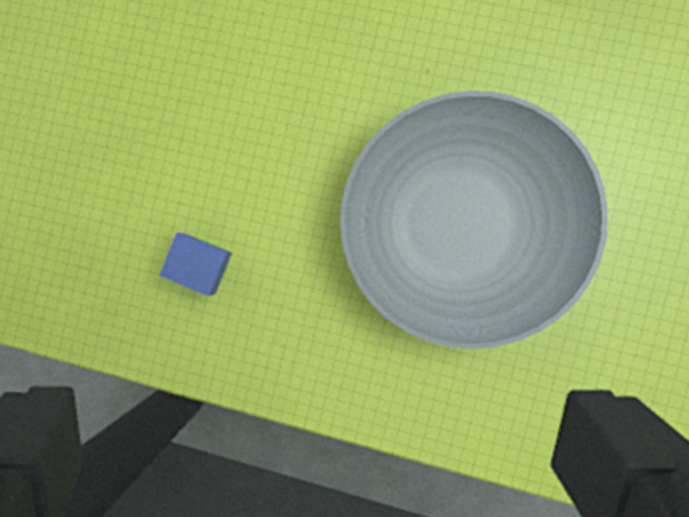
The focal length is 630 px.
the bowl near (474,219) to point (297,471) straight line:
1.048 meters
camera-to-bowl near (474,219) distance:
0.407 meters
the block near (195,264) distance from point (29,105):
0.165 meters
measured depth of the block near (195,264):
0.386 meters
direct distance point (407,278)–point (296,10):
0.187 meters
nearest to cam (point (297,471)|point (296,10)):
point (296,10)
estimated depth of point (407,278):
0.402 meters
